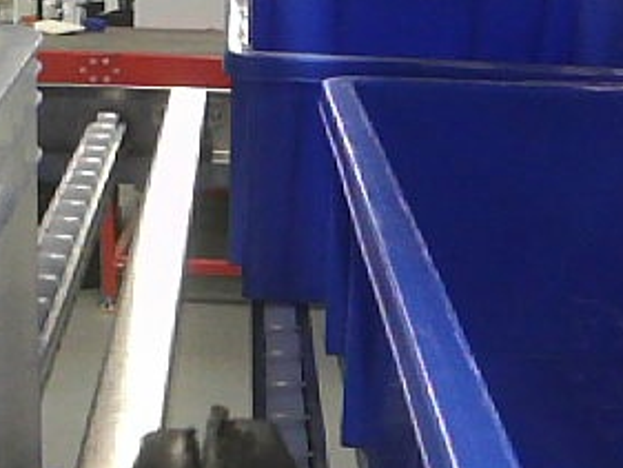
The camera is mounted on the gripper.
Between the point at (276, 265) and the deep blue bin at (606, 382), how far is it?
Answer: 21.1 cm
Report the depth value at the deep blue bin at (606, 382).
Answer: 66.1 cm
How far into the scene is the point at (284, 205), counting from the camera?
Answer: 70.5 cm
How much further from the camera does the point at (178, 127) appear to be than the point at (409, 200)?
Answer: 38.8 cm
